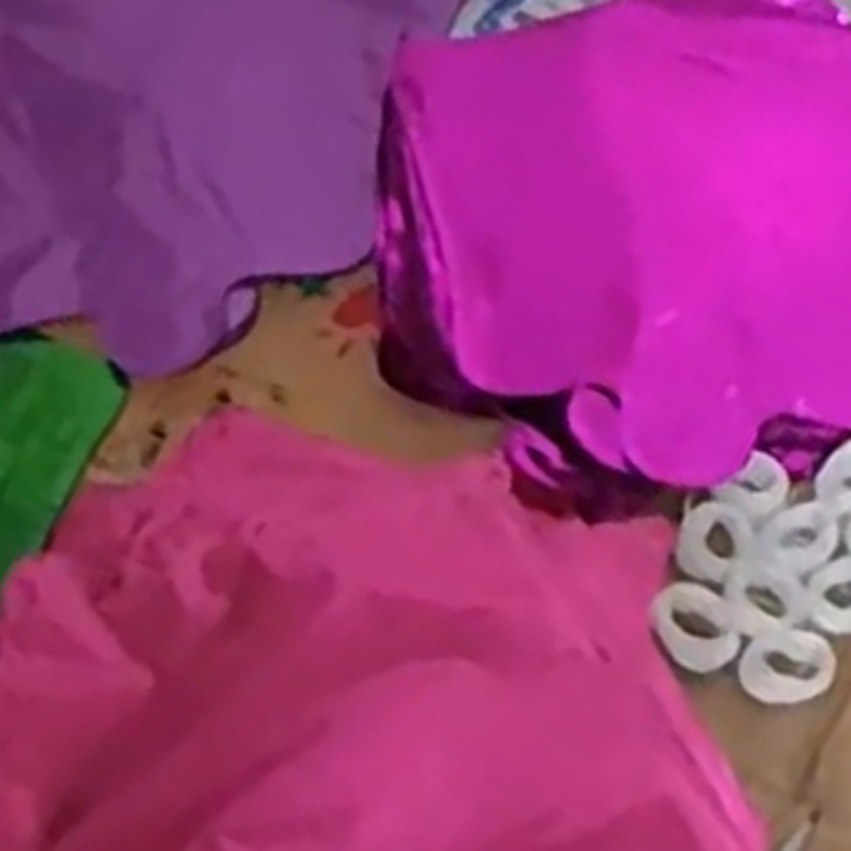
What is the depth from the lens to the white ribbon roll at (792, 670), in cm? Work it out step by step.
Edge pixels: (736, 665), (837, 665)
Actual size parallel to the image plane ≈ 3.1 cm
Size in the image = 837 - 736 = 101 px
Focal length ≈ 1770 px
Distance from the camera = focal length · actual size / size in the image = 1770 · 3.1 / 101 = 54.3 cm
